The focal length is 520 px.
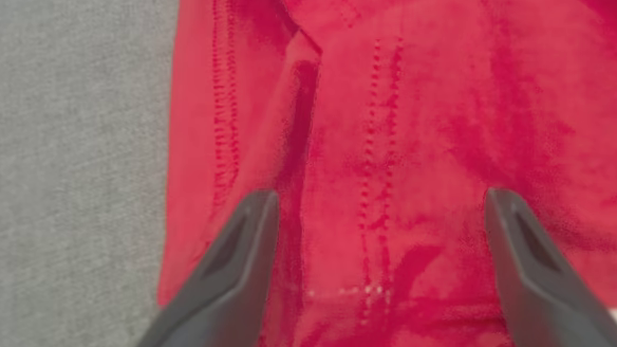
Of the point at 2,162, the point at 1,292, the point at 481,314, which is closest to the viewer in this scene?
the point at 481,314

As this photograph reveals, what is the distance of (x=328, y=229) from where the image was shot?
0.105 metres

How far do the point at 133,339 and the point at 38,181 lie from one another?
0.051 meters

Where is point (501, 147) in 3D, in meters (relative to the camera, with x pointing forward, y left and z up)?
(0.106, -0.041, 0.005)

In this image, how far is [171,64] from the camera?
15.3cm

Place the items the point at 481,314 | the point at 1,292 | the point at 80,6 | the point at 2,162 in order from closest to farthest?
the point at 481,314 < the point at 1,292 < the point at 2,162 < the point at 80,6

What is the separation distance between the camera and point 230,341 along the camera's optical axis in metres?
0.078

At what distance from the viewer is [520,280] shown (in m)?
0.077

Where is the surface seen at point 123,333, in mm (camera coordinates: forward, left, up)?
(106, 35, -31)

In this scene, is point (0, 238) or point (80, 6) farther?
point (80, 6)

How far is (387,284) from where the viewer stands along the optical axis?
9.8 centimetres

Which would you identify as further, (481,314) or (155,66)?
(155,66)

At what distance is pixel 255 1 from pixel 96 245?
82mm

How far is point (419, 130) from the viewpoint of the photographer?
0.109 metres

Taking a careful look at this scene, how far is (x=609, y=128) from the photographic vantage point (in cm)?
10.3

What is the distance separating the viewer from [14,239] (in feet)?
0.405

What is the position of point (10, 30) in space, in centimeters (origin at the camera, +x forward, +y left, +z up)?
(17.5, 9.2, 4.5)

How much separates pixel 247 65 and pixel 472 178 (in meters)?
0.069

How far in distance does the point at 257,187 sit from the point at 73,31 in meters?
0.093

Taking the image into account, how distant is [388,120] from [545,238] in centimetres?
4.3

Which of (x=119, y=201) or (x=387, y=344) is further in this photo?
(x=119, y=201)

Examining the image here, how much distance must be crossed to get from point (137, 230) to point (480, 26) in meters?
0.089

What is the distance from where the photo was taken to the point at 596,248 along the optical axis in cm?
9.3
